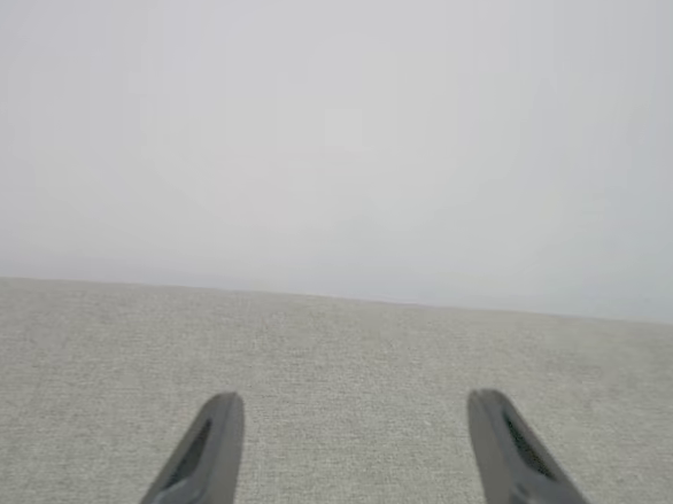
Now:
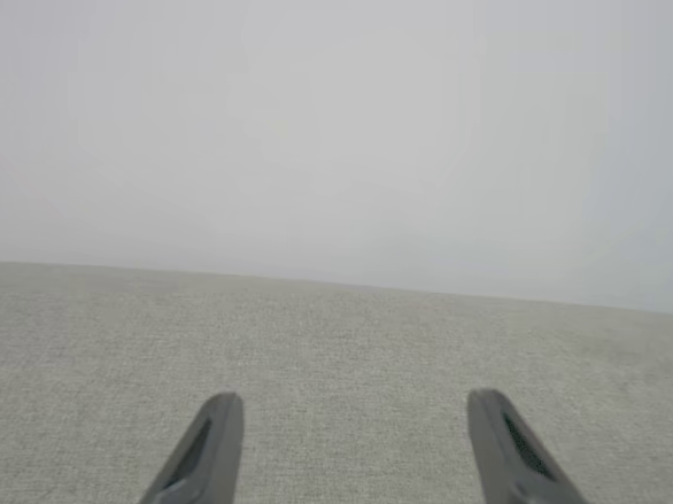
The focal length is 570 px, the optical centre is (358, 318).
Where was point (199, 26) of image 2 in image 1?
[148, 27]
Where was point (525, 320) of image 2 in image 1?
[488, 334]
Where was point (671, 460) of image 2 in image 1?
[636, 483]
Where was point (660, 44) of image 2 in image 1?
[621, 51]
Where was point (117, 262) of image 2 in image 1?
[65, 273]
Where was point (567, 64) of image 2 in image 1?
[529, 71]
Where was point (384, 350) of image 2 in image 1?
[342, 370]
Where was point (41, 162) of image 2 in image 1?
out of view
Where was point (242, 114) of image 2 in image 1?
[196, 118]
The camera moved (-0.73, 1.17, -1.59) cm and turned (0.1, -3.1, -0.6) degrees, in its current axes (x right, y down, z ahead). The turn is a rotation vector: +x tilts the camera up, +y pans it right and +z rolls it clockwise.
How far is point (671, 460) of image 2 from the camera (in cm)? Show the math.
Same point in image 1: (636, 483)
Lens distortion: small
Corrected for the turn = (636, 483) rotated by (-0.1, 3.1, 0.6) degrees = (674, 492)
Disparity in y = 492 − 460 = 32 px
Pixels from centre = 492 − 318 = 174 px
Depth = (focal length × move down − pixels from centre × move ahead) ÷ disparity = (570 × 1.17 − 174 × (-1.59)) ÷ 32 = (666.9 − (-276.66)) ÷ 32 = 943.56 ÷ 32 = 29.5 cm
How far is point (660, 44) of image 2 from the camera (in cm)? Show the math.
Same point in image 1: (621, 51)
Lens distortion: small
Corrected for the turn = (621, 51) rotated by (-0.1, 3.1, 0.6) degrees = (662, 48)
Disparity in y = 48 − 44 = 4 px, too small to triangulate
Depth ≈ 56.6 cm
